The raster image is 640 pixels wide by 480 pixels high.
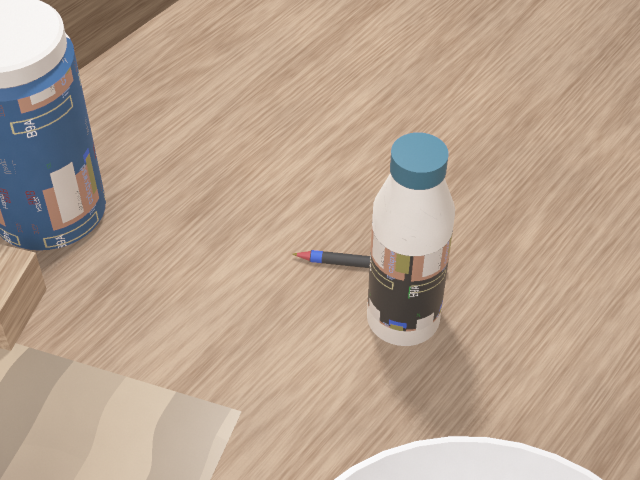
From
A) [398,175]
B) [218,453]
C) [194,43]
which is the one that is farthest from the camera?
[194,43]

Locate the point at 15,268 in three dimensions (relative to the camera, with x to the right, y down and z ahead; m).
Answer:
(-0.182, 0.017, 0.652)

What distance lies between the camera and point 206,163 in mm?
762

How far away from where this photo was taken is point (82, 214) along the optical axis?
2.281 feet

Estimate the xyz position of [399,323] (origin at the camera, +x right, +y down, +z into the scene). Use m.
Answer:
(0.047, 0.049, 0.643)

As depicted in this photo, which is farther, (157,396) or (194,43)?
(194,43)

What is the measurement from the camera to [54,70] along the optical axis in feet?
2.02

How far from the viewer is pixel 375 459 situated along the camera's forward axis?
0.53 meters

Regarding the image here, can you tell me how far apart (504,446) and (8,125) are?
12.85 inches

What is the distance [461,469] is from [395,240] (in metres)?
0.13

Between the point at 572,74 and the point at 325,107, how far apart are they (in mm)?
191

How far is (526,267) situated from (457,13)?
0.27 metres

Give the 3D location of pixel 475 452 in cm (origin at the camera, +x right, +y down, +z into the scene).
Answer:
(7.7, 10.5, 53.6)

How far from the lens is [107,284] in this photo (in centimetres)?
69.0

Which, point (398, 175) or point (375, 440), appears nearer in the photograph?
point (398, 175)

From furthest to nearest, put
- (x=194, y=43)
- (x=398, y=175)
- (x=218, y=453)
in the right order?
(x=194, y=43)
(x=218, y=453)
(x=398, y=175)

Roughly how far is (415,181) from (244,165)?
22.3cm

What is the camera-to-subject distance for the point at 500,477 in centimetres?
54.3

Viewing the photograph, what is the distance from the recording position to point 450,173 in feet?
2.48

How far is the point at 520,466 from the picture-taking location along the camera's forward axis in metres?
0.54

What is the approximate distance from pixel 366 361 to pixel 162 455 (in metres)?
0.13

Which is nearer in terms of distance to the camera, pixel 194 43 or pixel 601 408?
pixel 601 408

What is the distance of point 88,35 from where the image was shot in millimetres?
2294
